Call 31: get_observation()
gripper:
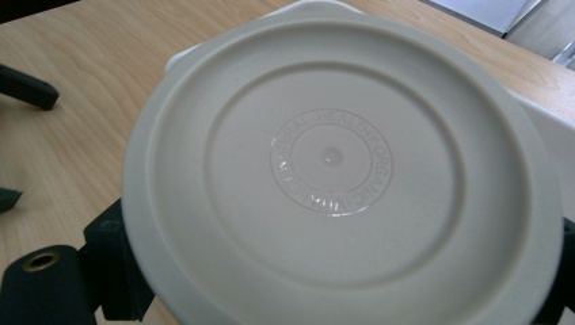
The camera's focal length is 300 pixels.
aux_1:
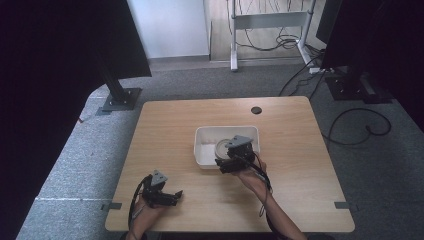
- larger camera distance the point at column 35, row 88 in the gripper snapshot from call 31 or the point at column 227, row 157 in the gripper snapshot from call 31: point at column 35, row 88 in the gripper snapshot from call 31
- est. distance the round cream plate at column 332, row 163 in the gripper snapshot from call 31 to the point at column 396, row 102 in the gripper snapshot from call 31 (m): 0.03
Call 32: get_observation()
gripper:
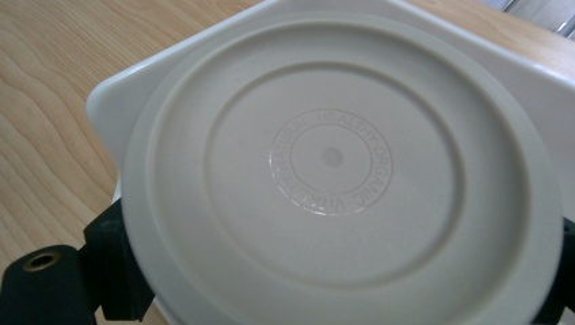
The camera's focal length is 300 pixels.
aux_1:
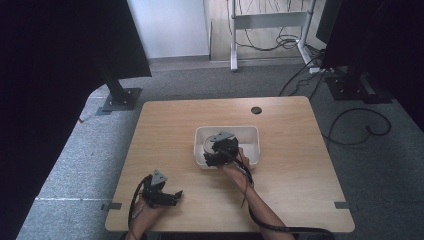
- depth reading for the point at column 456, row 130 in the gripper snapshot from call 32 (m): 0.08
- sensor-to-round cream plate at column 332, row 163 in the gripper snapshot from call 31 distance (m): 0.08
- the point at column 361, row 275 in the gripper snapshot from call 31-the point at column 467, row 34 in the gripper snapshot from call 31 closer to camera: point at column 361, row 275 in the gripper snapshot from call 31
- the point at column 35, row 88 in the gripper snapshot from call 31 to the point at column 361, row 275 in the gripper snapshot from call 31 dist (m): 0.29
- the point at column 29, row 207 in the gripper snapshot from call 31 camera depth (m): 0.20
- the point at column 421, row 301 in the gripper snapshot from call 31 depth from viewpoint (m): 0.06
